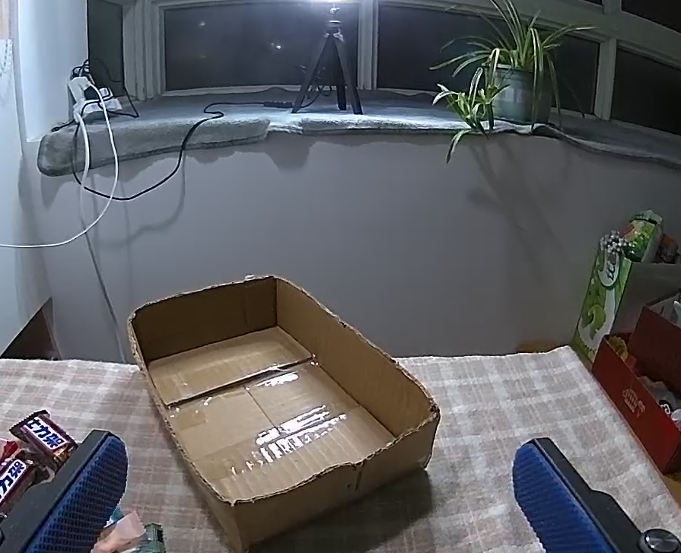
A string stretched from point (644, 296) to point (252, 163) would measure 76.4 cm.
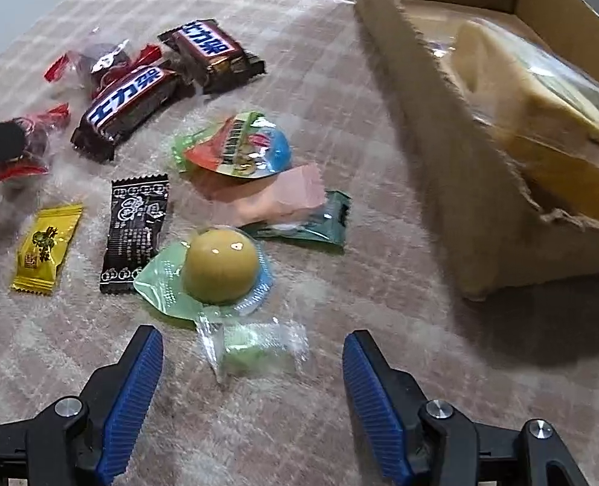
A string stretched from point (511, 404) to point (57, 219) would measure 21.1 cm.
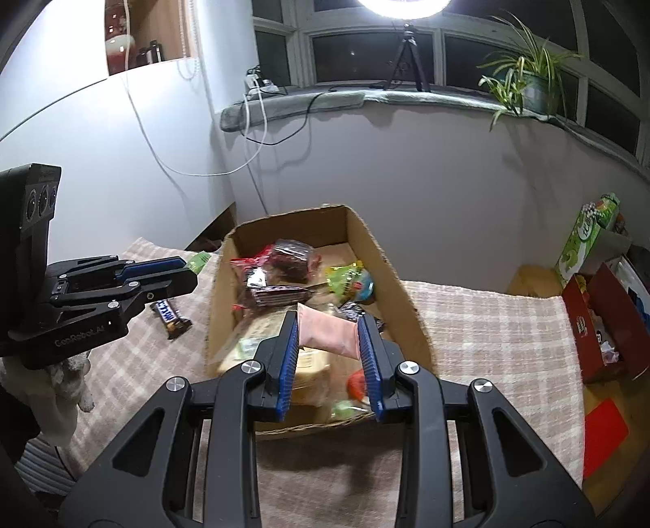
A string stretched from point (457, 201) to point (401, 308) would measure 47.6 cm.
